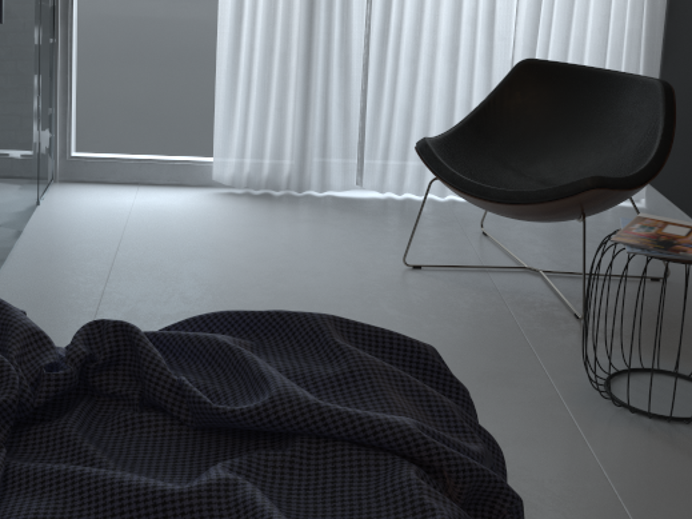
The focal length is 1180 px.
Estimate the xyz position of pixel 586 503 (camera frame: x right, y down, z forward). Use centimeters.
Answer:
(53, 53, 275)

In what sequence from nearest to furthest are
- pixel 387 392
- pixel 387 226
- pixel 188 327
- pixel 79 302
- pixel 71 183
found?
pixel 387 392
pixel 188 327
pixel 79 302
pixel 387 226
pixel 71 183

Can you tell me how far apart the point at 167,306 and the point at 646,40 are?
94.4 inches

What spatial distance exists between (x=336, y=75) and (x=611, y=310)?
1.56 meters

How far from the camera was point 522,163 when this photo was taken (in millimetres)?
4255

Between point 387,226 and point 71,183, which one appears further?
point 71,183

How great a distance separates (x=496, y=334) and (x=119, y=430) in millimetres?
2018

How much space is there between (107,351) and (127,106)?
10.5 ft

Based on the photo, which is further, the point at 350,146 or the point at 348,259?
the point at 350,146

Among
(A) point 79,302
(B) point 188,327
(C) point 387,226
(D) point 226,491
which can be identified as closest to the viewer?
(D) point 226,491

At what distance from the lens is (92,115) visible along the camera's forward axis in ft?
16.1

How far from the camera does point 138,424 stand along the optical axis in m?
1.79

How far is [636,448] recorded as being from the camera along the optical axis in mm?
3012

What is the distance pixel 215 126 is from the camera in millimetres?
4822

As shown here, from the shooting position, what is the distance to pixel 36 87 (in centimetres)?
437

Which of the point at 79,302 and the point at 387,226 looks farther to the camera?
the point at 387,226

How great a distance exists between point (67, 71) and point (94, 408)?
319cm

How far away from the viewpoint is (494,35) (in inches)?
188

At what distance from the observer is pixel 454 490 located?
5.48ft

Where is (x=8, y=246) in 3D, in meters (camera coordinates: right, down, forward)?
(-1.15, -0.04, 4.01)

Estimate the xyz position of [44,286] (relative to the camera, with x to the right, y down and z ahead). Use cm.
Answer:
(-96, 8, 378)

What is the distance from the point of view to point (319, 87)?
482cm

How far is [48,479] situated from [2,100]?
234cm
